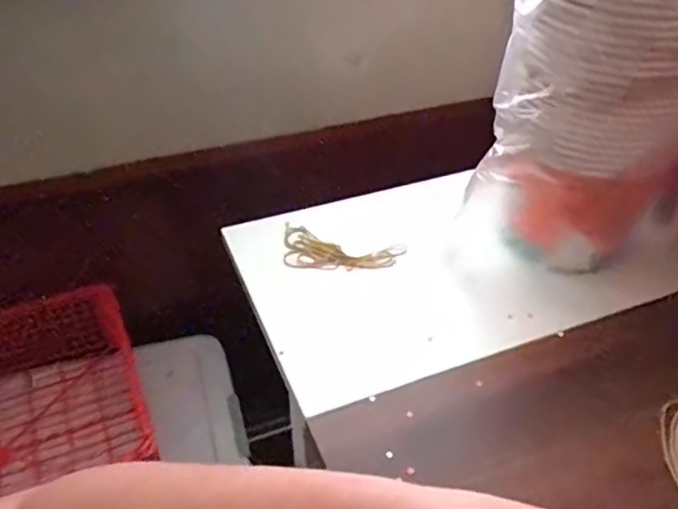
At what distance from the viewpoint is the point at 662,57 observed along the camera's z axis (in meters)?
0.493

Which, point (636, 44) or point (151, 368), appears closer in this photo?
point (636, 44)

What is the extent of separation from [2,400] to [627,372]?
0.961 m

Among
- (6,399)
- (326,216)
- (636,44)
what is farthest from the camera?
(6,399)

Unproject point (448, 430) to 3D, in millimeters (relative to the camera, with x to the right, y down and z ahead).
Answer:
(93, 149, 507)

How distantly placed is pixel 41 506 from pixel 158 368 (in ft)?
2.819

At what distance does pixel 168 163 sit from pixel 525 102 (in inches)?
21.39

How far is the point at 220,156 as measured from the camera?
3.141ft

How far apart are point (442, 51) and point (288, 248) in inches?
22.88

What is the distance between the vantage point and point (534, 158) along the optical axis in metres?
0.555

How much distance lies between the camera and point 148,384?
1.112 metres

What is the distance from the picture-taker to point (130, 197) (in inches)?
34.31

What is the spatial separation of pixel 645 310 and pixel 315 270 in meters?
0.335

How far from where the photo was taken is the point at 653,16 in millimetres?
483

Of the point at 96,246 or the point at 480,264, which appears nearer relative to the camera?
the point at 480,264

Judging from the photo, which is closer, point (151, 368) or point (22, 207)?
point (22, 207)

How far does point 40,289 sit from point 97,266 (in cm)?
8.8

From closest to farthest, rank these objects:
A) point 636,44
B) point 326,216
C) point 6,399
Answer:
point 636,44, point 326,216, point 6,399

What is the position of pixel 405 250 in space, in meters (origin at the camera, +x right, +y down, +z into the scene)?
(0.077, -0.005, 0.686)

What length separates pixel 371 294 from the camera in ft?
2.059

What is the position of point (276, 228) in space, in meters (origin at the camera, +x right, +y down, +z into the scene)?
(-0.073, -0.030, 0.703)

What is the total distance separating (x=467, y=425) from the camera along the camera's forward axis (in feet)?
1.669

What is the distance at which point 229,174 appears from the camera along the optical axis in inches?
38.49
